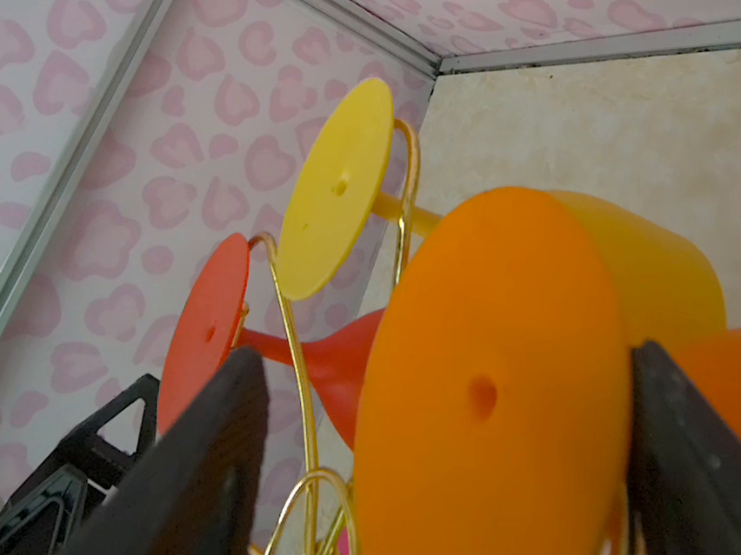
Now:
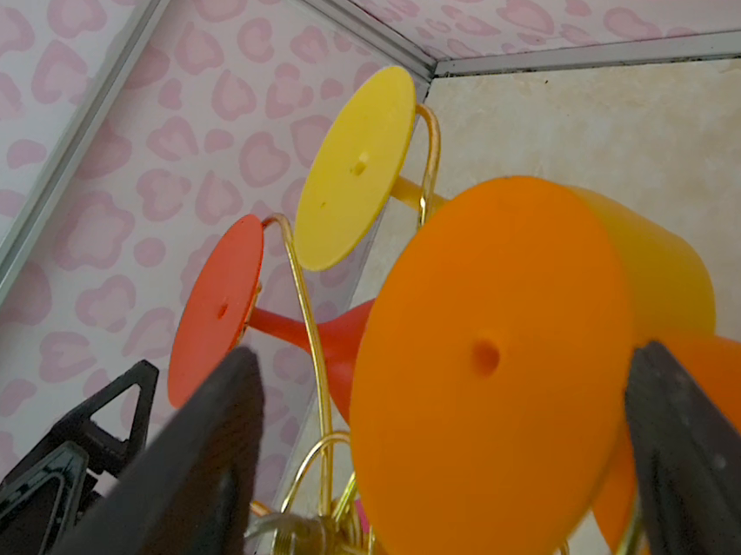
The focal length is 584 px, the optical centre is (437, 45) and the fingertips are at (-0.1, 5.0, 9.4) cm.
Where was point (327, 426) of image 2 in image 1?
[311, 461]
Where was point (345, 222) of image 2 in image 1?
[327, 244]
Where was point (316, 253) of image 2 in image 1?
[298, 278]
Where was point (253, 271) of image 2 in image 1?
[239, 294]
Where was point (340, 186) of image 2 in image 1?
[322, 206]
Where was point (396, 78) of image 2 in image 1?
[375, 91]
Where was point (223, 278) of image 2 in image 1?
[211, 299]
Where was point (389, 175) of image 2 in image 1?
[369, 193]
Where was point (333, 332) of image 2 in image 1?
[334, 347]
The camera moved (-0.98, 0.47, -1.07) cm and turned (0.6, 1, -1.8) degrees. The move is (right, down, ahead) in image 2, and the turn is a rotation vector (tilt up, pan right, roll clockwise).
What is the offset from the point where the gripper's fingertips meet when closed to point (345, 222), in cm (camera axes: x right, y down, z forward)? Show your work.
Same point in image 1: (327, 244)
Lens distortion: small
With the camera's turn undone = (327, 244) rotated by (-0.6, -1, 1.8) degrees = (310, 248)
Disparity in x = 310 − 345 = -35 px
Pixels from centre = 310 − 437 = -127 px
Depth = (focal length × move right − pixels from centre × move ahead) ÷ disparity = (584 × (-0.98) − (-127) × (-1.07)) ÷ (-35) = (-572.32 − 135.89) ÷ (-35) = -708.21 ÷ (-35) = 20.2 cm
Right of the camera ≈ -3.2 cm
Down from the camera ≈ 5.7 cm
Offset = (right, down, depth) − fingertips = (-3.2, 5.7, 20.2) − (-0.1, 5.0, 9.4) = (-3.1, 0.7, 10.8) cm
Between the fingers? no
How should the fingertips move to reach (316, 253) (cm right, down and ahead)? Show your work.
Same point in image 1: (298, 278)
Lens distortion: small
With the camera's turn undone = (298, 278) rotated by (-0.6, -1, 1.8) degrees = (279, 281)
Disparity in x = 279 − 316 = -37 px
Pixels from centre = 279 − 437 = -158 px
Depth = (focal length × move right − pixels from centre × move ahead) ÷ disparity = (584 × (-0.98) − (-158) × (-1.07)) ÷ (-37) = (-572.32 − 169.06) ÷ (-37) = -741.38 ÷ (-37) = 20.0 cm
Right of the camera ≈ -4.2 cm
Down from the camera ≈ 6.7 cm
Offset = (right, down, depth) − fingertips = (-4.2, 6.7, 20.0) − (-0.1, 5.0, 9.4) = (-4.1, 1.7, 10.6) cm
Between the fingers? no
